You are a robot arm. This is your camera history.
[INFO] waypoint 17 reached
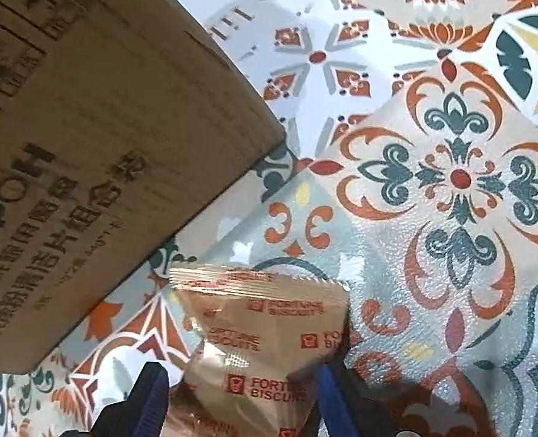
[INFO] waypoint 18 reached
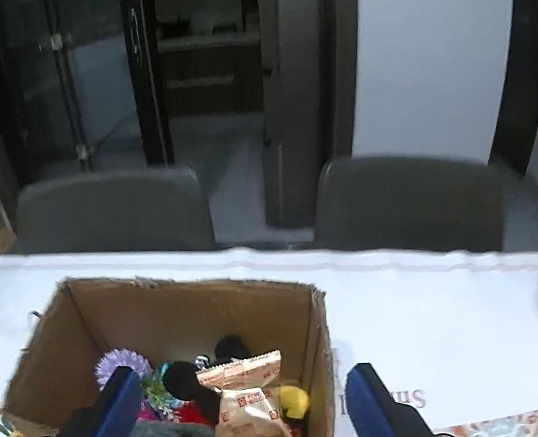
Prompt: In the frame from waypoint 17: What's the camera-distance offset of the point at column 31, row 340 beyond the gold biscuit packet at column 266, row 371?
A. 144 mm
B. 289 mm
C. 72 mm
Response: C

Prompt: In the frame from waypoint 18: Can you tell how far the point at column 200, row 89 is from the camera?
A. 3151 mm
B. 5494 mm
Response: A

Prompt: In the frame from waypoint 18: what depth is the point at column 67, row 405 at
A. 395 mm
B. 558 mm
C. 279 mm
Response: C

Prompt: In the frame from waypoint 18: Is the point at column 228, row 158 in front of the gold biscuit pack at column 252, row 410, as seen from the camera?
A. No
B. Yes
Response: A

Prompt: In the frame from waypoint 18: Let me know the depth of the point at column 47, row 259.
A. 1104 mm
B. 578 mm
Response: B

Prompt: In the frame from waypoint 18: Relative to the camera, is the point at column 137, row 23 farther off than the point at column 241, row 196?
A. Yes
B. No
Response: B

